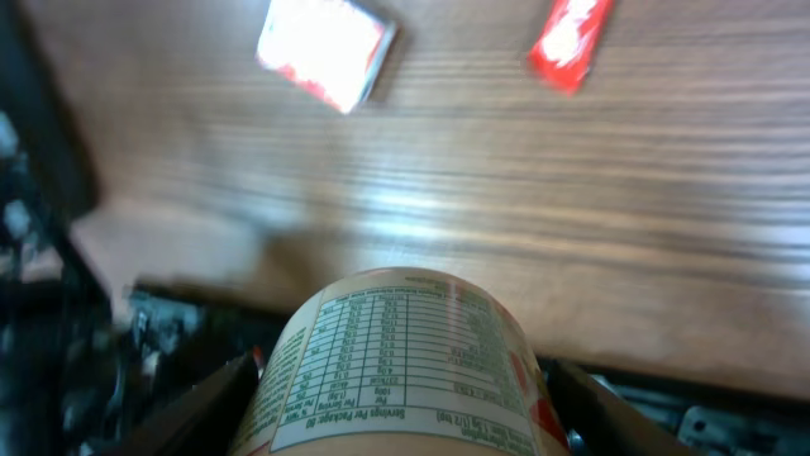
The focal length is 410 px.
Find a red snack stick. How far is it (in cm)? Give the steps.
Pixel: (561, 52)
Edge pixels: (547, 25), (593, 48)
Size in pixels = sqrt((593 - 547)**2 + (48 - 25)**2) = 51 px
True size ~ 2.7 cm
Distance from the camera = focal length * true size / size in pixels = 410 * 2.7 / 51 = 21.7 cm
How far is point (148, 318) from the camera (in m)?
0.438
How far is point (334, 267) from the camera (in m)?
0.362
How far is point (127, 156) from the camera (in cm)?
38.8
